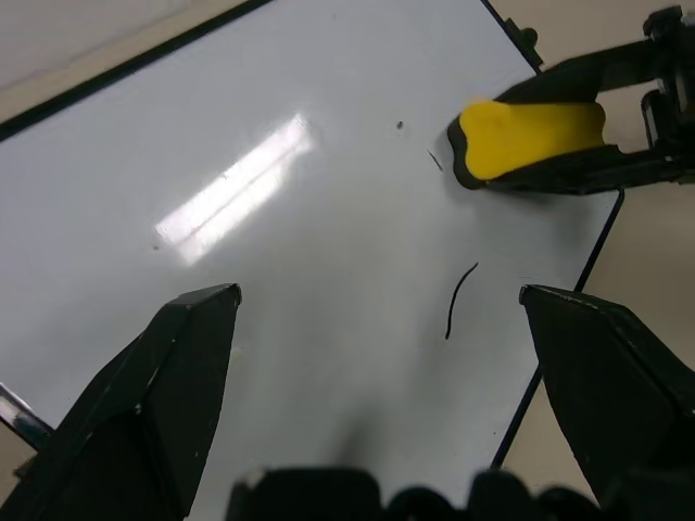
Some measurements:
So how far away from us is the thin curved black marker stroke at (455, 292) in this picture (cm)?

17.6 cm.

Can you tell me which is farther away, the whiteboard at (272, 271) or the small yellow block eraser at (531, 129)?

The small yellow block eraser.

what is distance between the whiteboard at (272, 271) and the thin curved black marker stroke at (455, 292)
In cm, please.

7.8 cm.

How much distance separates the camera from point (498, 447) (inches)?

6.7 in.

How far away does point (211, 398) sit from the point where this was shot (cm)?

8.3 cm.

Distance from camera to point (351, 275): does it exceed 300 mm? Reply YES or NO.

NO.

